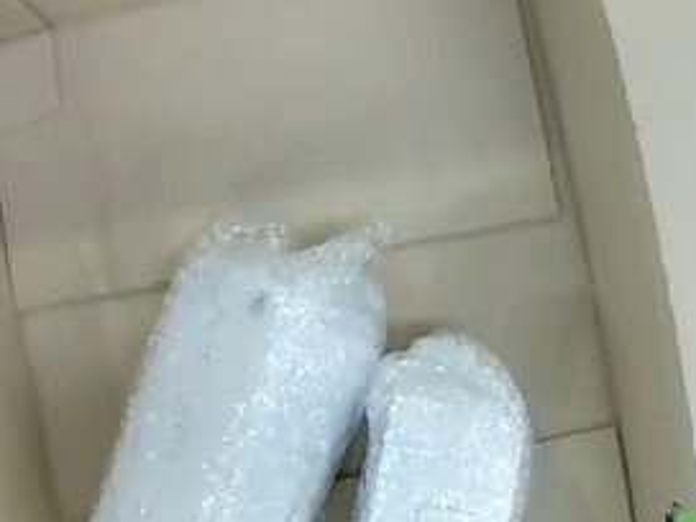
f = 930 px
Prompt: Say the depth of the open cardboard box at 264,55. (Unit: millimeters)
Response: 387 mm

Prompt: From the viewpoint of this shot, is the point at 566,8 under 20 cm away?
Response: no

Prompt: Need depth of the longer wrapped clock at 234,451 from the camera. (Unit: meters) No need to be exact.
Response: 0.30 m

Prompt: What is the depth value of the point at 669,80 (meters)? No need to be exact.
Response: 0.27 m

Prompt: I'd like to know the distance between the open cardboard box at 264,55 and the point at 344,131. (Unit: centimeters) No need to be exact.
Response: 5 cm

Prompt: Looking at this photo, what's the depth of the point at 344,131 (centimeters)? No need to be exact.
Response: 38 cm

